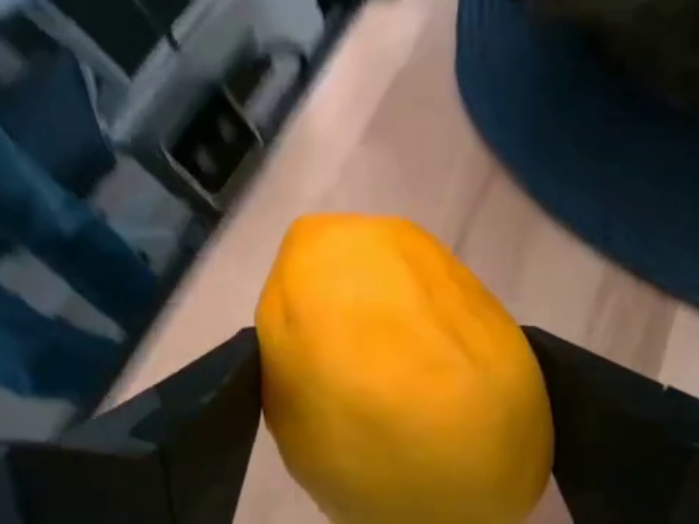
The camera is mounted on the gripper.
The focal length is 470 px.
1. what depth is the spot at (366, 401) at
about 79 mm
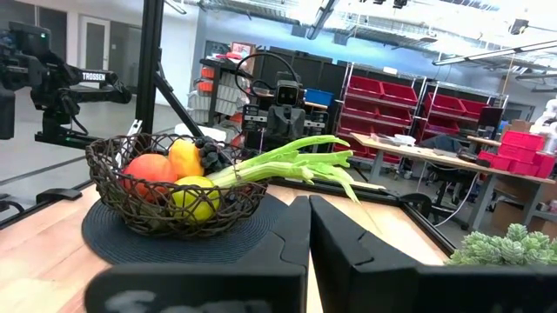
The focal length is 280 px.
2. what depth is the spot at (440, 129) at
about 4424 mm
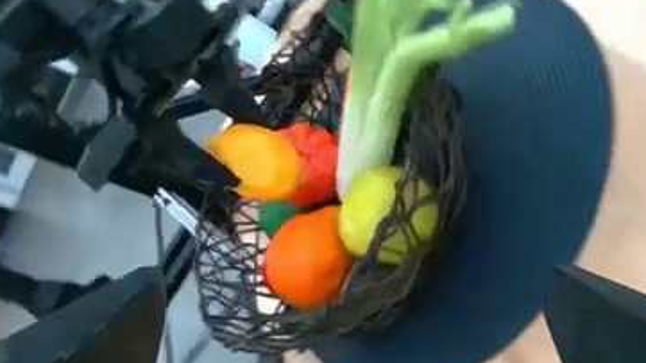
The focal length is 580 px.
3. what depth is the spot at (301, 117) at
about 717 mm
